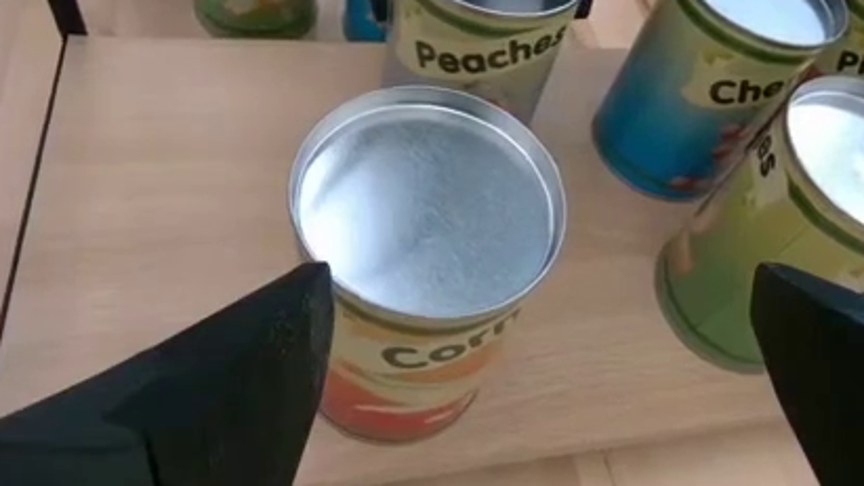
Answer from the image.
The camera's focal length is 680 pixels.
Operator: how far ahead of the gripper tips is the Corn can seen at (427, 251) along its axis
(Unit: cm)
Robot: 4.9 cm in the pointing direction.
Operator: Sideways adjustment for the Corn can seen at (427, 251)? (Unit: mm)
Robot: 25 mm left, roughly.
